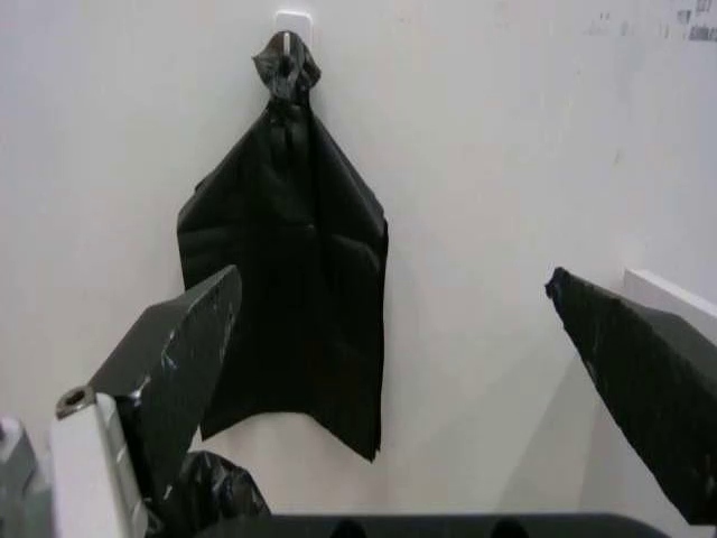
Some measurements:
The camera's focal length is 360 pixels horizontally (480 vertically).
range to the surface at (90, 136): 52 centimetres
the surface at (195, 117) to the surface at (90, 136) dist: 16 centimetres
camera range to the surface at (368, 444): 52 centimetres
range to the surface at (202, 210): 48 centimetres
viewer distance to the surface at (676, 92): 48 centimetres
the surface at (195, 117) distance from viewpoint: 51 centimetres
